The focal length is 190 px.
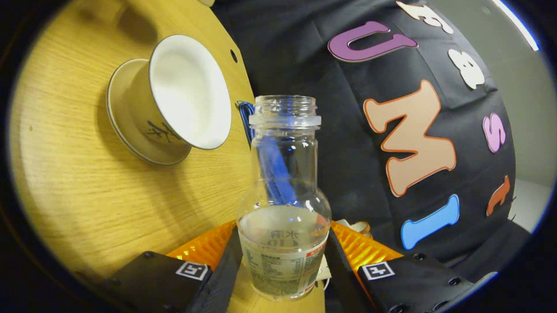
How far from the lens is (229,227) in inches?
5.08

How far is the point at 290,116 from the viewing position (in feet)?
0.300

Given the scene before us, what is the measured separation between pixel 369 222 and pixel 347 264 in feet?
1.862

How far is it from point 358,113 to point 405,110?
0.588 ft

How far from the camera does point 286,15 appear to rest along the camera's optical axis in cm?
61.3

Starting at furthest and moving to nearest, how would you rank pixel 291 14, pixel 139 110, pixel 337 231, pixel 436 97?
pixel 291 14, pixel 436 97, pixel 337 231, pixel 139 110

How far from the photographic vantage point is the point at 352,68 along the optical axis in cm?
56.3

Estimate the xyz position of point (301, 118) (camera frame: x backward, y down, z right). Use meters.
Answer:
(-0.092, -0.022, 0.012)

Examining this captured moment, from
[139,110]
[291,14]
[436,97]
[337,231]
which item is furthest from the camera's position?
[291,14]

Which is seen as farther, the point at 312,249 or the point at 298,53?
the point at 298,53

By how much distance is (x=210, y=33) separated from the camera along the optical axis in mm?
405

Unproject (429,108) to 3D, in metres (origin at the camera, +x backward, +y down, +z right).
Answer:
(-0.486, -0.187, 0.553)

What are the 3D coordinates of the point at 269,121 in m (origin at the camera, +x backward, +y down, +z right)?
(-0.091, -0.020, -0.005)

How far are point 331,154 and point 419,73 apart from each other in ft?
1.727

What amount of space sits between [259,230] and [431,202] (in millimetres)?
698

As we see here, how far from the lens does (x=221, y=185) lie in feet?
0.777

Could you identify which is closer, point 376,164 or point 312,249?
point 312,249

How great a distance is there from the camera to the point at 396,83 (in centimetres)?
52.0

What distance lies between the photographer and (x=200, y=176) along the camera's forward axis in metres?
0.196

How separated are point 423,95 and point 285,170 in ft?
2.323

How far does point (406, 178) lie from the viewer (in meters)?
0.510

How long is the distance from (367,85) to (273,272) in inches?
26.08
